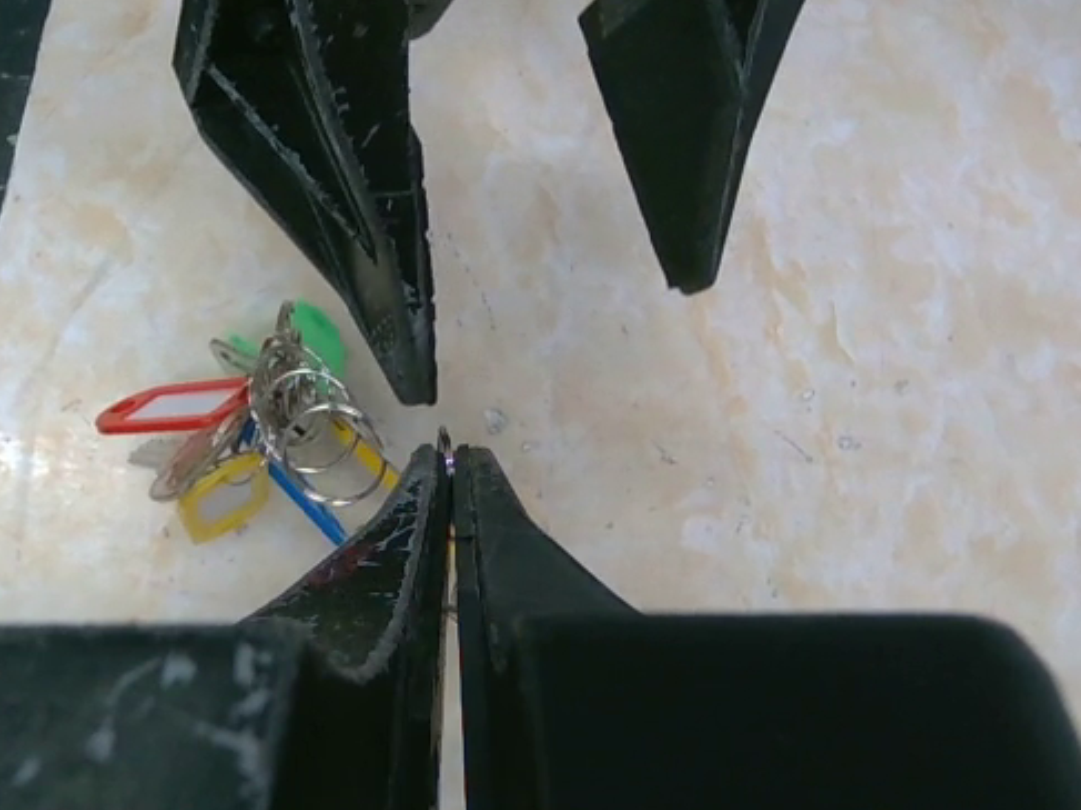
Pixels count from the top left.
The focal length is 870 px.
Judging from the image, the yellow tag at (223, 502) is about 2.8 cm long.
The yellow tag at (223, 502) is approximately 1.8 cm in width.
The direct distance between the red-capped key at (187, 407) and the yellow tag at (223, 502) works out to 3.1 cm.
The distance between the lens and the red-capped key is 26.5 cm.
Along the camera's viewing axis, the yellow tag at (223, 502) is 26.5 cm out.
